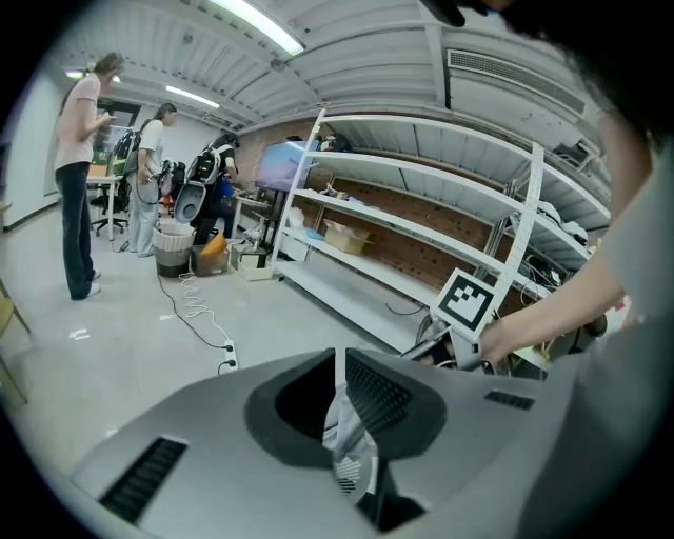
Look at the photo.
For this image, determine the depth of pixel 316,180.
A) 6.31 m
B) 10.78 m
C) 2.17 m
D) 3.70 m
C

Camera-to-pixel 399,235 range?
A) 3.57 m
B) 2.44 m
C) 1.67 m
C

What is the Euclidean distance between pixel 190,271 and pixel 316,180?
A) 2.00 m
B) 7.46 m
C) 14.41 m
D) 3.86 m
A

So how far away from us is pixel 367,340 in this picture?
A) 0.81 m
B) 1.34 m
B

